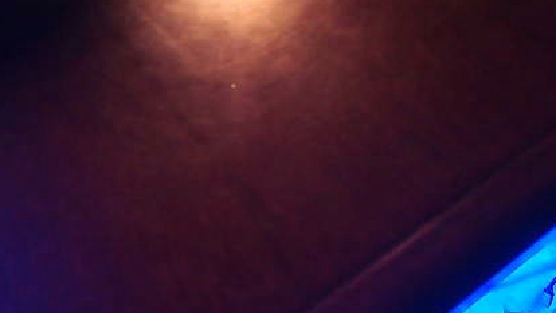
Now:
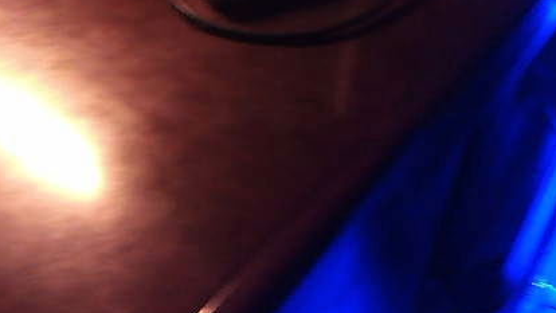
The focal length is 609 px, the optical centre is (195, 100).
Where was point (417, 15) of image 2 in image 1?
out of view
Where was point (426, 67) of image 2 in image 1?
out of view
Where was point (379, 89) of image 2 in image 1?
out of view
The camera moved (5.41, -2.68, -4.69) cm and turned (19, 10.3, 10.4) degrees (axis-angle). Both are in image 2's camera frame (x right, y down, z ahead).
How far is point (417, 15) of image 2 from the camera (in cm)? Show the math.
Same point in image 1: out of view, so can't triangulate
Depth ≈ 35.3 cm
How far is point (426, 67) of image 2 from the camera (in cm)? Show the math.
Same point in image 1: out of view, so can't triangulate
Depth ≈ 31.1 cm
